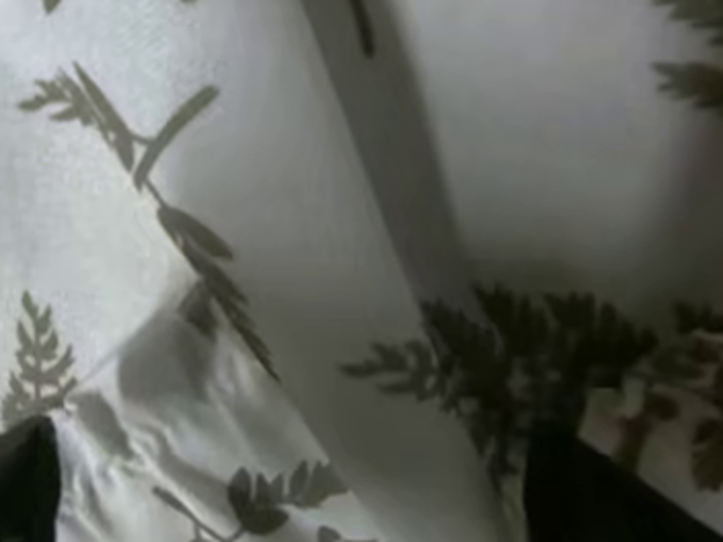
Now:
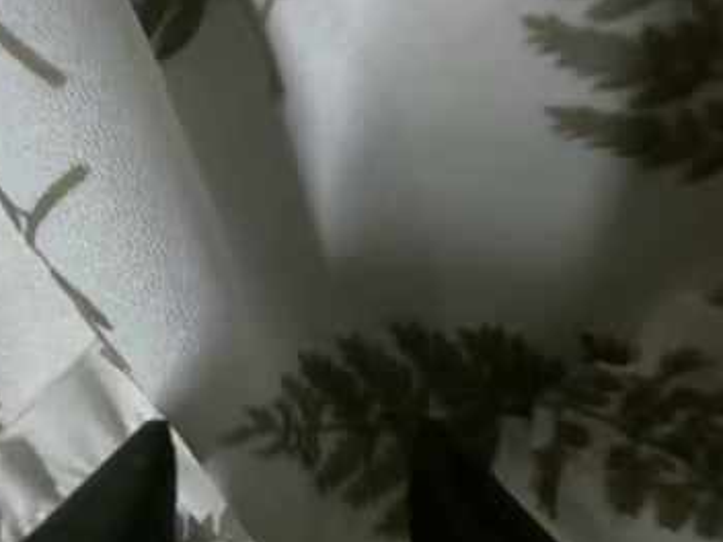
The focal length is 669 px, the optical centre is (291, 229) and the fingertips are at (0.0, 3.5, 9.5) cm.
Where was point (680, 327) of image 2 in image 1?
out of view
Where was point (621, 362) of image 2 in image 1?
[720, 331]
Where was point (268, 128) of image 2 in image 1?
[362, 85]
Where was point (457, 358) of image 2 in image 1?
[543, 324]
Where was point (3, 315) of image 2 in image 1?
[78, 270]
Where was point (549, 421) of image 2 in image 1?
[637, 392]
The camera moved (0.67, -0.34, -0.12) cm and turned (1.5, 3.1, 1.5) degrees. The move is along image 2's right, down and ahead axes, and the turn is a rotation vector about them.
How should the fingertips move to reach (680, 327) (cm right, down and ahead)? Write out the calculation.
Match in image 1: out of view, so can't triangulate
Estimated depth ≈ 9.9 cm
Right of the camera = (x - centre x) · depth / focal length = (680 - 291) · 9.9 / 669 = 5.8 cm
Down from the camera = (y - centre y) · depth / focal length = (327 - 229) · 9.9 / 669 = 1.5 cm
Offset = (right, down, depth) - fingertips = (5.8, 1.5, 9.9) - (0.0, 3.5, 9.5) = (5.8, -2.0, 0.4) cm
If I closed now, would that point be between the fingertips? no
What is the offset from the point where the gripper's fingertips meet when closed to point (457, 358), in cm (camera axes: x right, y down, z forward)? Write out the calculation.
Match in image 1: (543, 324)
Lens distortion: small
Corrected for the turn = (543, 324) rotated by (-1.5, -3.1, -1.5) degrees = (506, 334)
Disparity in x = 506 - 457 = 49 px
Pixels from centre = 506 - 291 = 215 px
Depth = (focal length · move right - pixels from centre · move ahead) / disparity = (669 · 0.67 - 215 · (-0.12)) / 49 = (448.23 - (-25.8)) / 49 = 474.03 / 49 = 9.7 cm
Right of the camera = (x - centre x) · depth / focal length = (457 - 291) · 9.7 / 669 = 2.4 cm
Down from the camera = (y - centre y) · depth / focal length = (358 - 229) · 9.7 / 669 = 1.9 cm
Offset = (right, down, depth) - fingertips = (2.4, 1.9, 9.7) - (0.0, 3.5, 9.5) = (2.4, -1.6, 0.2) cm
If I closed now, would that point be between the fingertips? maybe
